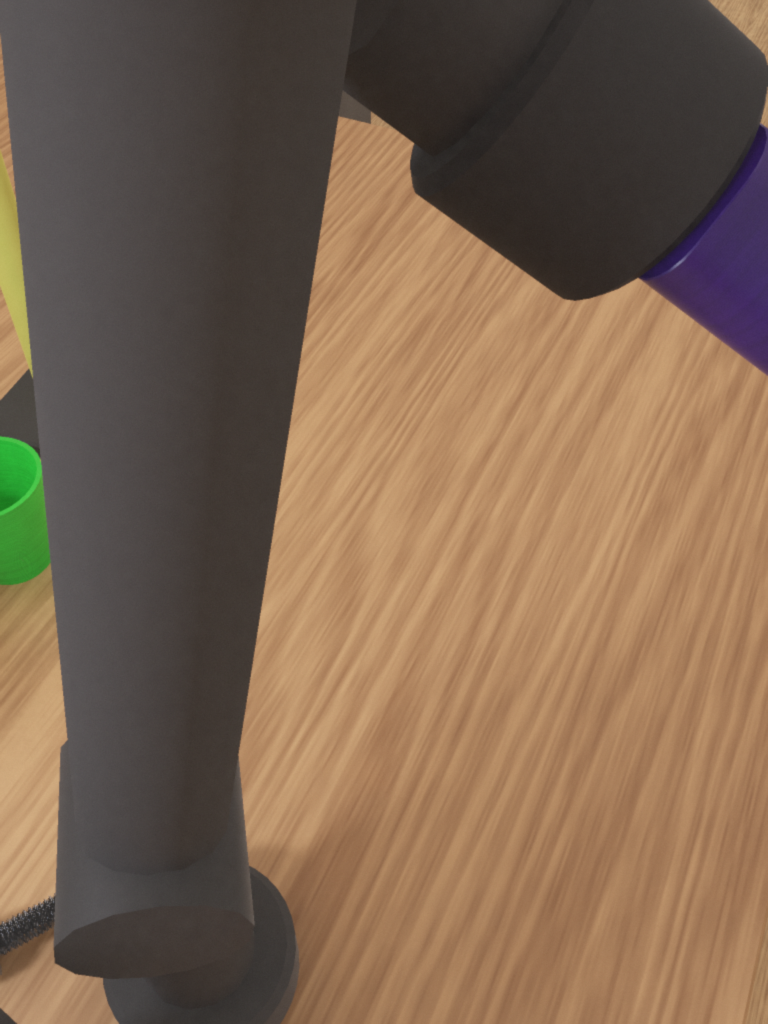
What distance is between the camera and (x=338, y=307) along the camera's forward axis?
845mm

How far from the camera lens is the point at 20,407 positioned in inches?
29.17

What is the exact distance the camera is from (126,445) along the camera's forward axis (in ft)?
0.616

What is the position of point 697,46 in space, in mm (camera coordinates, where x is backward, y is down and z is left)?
(-202, -95, -64)

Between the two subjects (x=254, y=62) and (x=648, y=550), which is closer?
(x=254, y=62)

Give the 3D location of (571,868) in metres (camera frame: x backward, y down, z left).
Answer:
(-0.529, 0.191, -0.100)

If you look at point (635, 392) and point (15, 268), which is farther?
point (635, 392)

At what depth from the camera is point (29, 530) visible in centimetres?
61.9

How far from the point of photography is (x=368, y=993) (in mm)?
488

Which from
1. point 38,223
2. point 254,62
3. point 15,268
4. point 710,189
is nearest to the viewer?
point 254,62

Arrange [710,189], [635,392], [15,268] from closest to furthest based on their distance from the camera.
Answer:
1. [710,189]
2. [15,268]
3. [635,392]

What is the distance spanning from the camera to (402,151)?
1.014m

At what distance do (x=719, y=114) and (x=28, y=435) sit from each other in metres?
0.613

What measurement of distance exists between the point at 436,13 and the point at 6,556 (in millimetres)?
512

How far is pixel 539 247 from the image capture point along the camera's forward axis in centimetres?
22.3

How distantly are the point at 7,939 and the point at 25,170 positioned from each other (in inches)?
17.34

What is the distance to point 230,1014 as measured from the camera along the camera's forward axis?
1.476 ft

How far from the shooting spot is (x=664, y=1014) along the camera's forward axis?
0.482 m

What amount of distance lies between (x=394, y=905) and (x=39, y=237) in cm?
43.7

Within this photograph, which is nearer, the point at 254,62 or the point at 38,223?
the point at 254,62

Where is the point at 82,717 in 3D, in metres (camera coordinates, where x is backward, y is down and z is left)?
(-0.271, 0.056, 0.083)

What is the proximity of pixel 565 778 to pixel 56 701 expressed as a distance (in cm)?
30.4

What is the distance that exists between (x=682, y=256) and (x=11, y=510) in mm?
479
